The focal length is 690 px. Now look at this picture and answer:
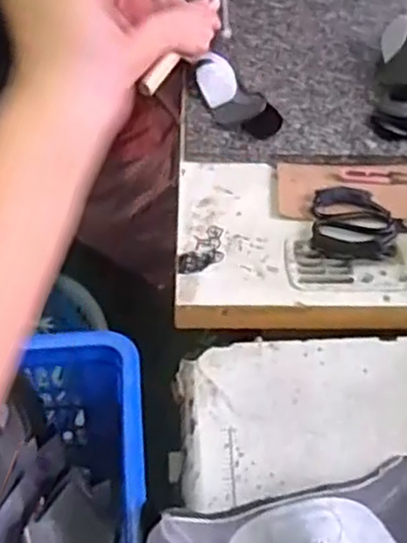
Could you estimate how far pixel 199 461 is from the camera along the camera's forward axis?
688 millimetres

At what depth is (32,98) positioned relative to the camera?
30.2cm

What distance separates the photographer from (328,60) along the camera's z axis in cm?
104.8

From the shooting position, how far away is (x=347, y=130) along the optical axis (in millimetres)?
940

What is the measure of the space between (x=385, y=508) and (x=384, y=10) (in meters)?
0.843

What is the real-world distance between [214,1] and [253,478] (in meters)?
0.696

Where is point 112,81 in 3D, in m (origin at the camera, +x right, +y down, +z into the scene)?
(-0.044, -0.091, 0.323)

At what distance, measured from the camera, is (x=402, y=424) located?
27.85 inches

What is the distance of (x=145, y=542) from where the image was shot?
588 mm

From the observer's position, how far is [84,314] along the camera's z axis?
1.380 m

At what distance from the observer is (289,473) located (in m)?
0.678

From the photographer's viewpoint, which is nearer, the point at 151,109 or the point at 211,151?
the point at 211,151

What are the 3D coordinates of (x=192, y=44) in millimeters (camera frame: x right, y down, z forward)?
(-17, -320, 943)

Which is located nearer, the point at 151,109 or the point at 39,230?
the point at 39,230

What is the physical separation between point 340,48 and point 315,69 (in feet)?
0.258

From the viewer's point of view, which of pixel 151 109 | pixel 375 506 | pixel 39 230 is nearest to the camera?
pixel 39 230

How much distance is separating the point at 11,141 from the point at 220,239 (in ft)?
1.776

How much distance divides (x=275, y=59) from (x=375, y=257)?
1.352 feet

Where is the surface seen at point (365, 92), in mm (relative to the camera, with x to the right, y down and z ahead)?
(241, -266, 995)

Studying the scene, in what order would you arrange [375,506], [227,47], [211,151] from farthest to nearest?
[227,47] > [211,151] > [375,506]

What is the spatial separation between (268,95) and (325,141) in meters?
0.121

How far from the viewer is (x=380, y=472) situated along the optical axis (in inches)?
26.24

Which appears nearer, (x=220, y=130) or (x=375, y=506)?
(x=375, y=506)
